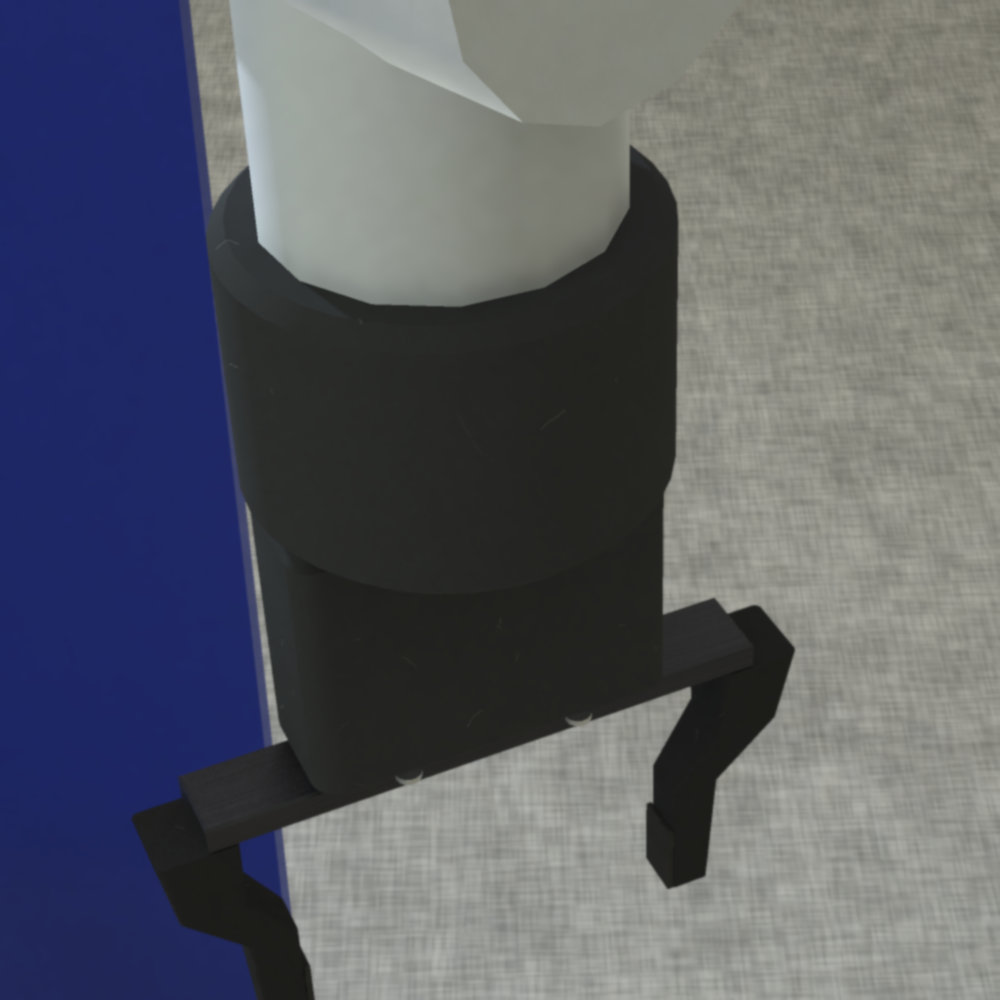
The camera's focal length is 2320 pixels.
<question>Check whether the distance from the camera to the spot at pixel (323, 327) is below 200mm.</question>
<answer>no</answer>
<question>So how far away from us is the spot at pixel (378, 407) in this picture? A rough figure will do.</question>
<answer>approximately 344mm</answer>
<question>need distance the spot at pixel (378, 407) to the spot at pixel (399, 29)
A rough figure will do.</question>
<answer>approximately 68mm</answer>
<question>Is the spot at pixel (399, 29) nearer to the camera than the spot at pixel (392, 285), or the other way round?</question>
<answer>the spot at pixel (399, 29)</answer>
